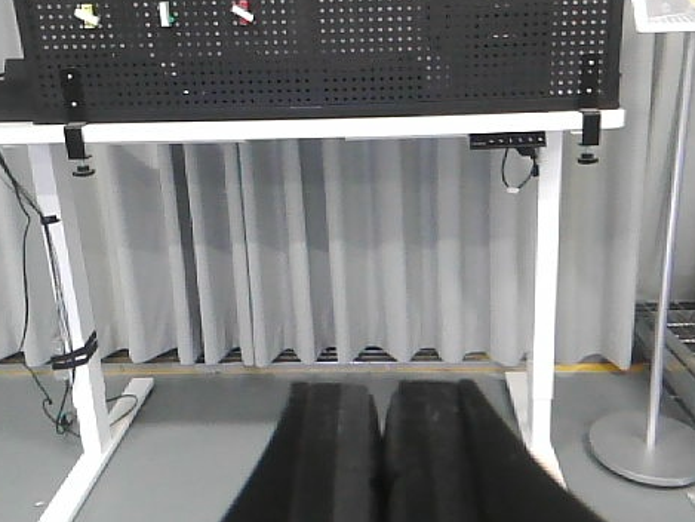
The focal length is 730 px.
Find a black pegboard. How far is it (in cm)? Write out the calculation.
Pixel: (430, 15)
Edges: (18, 15), (620, 15)
Size in pixels = 620 - 18 = 602 px
Actual size: about 97.8 cm
Depth = focal length * actual size / size in pixels = 730 * 97.8 / 602 = 118.6 cm
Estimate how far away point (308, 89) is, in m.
1.231
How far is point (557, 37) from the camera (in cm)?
120.9
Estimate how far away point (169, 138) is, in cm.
123.9
